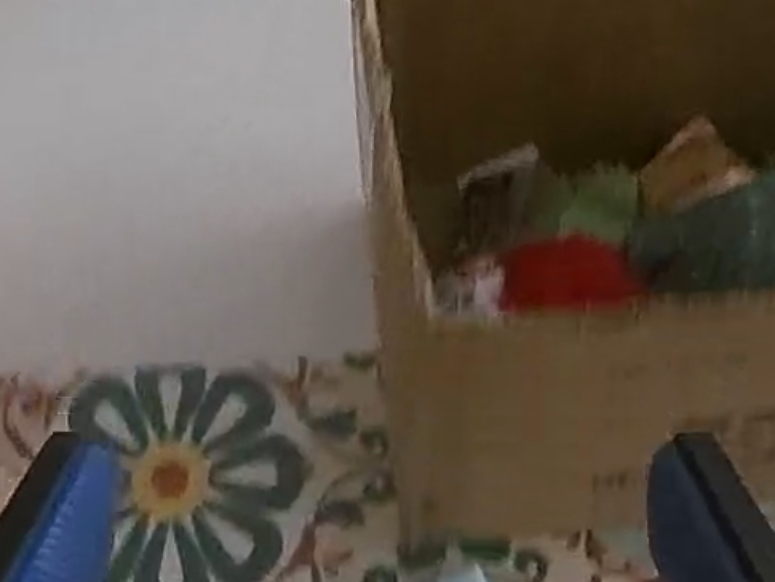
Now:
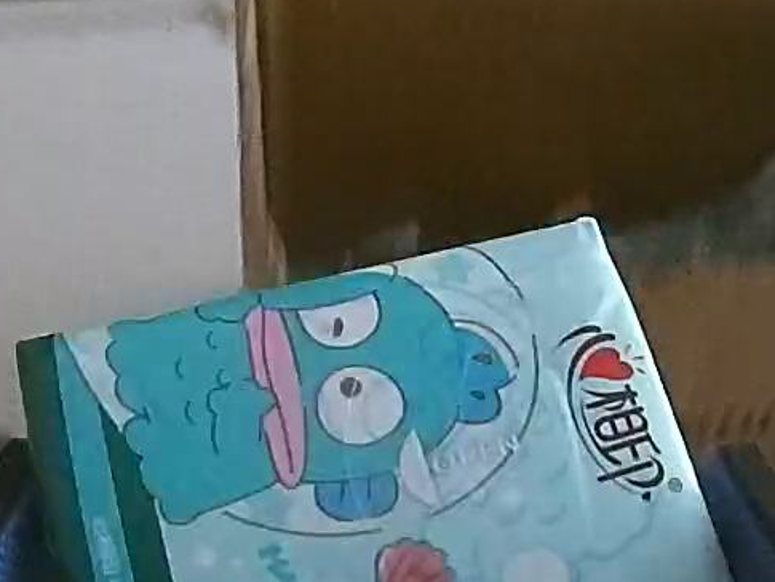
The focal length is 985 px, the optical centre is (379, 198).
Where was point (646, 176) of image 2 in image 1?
[770, 94]
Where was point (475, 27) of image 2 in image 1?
out of view
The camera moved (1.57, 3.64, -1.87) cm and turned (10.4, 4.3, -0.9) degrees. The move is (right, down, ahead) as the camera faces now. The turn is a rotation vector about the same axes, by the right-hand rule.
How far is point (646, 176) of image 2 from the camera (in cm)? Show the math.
In image 1: (770, 94)
Lens distortion: too large to triangulate
Depth ≈ 38.2 cm
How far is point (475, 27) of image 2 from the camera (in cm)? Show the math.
In image 1: out of view, so can't triangulate
Depth ≈ 32.5 cm
